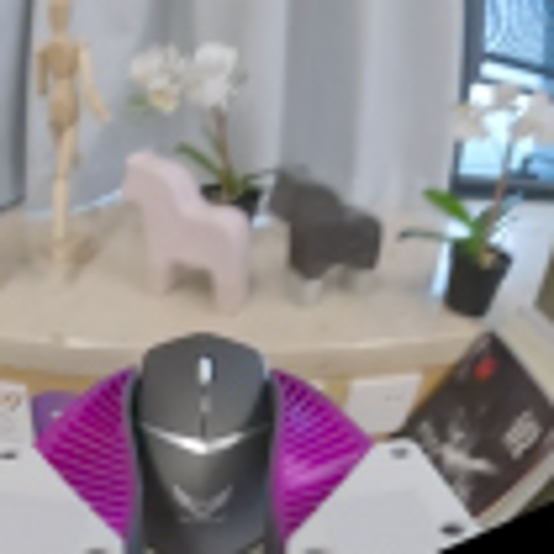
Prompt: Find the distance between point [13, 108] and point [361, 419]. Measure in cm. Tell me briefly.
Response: The 3D distance between point [13, 108] and point [361, 419] comes to 67.0 cm.

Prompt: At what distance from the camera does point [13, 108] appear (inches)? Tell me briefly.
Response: Point [13, 108] lies at roughly 23.7 in from the camera.

